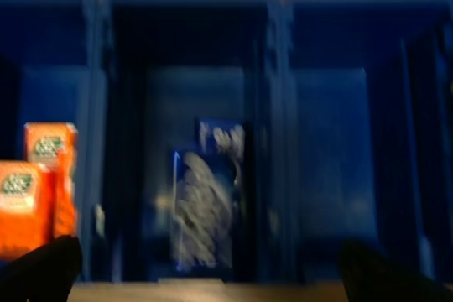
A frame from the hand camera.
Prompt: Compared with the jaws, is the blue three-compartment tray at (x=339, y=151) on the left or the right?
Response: The answer is right.

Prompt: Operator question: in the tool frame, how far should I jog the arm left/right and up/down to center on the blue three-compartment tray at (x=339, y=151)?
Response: The gripper should go 3.9 in to the right and 1.1 in down.

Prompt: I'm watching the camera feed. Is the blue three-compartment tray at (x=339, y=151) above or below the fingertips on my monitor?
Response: The blue three-compartment tray at (x=339, y=151) appears above the fingertips in the frame.

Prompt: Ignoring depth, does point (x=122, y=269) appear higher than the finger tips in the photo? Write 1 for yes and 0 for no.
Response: 0.

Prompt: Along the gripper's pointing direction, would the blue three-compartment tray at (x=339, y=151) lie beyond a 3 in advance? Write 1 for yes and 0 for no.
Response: 1

